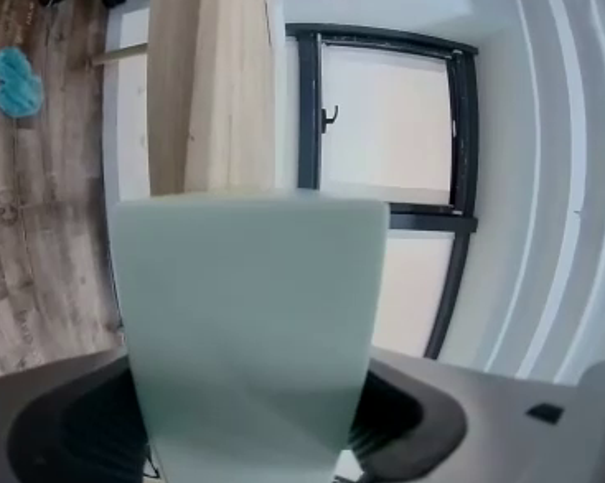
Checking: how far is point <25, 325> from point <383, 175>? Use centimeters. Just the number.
153.7

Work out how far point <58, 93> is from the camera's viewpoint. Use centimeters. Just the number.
50.1

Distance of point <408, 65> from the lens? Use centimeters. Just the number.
105.9

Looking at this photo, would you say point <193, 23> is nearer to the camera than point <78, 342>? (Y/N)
Y.

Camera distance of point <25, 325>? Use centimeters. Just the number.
45.4

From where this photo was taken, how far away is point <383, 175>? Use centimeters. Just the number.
118.6

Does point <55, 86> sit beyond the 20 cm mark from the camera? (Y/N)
Y.

